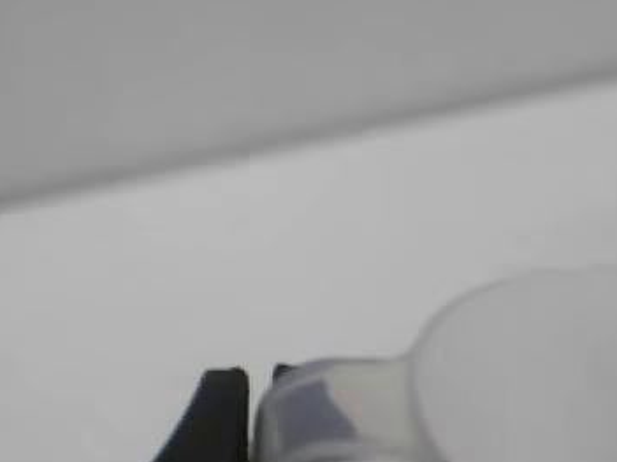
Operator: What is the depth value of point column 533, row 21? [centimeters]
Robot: approx. 41.7 cm
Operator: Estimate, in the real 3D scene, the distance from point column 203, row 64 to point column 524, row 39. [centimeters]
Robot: approx. 15.0 cm
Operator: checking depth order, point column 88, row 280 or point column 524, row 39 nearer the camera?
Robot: point column 88, row 280
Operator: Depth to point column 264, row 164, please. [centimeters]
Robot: approx. 40.4 cm
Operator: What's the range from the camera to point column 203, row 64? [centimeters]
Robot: approx. 37.6 cm
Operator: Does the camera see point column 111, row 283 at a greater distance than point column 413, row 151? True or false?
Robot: false
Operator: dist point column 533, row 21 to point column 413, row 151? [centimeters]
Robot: approx. 8.2 cm
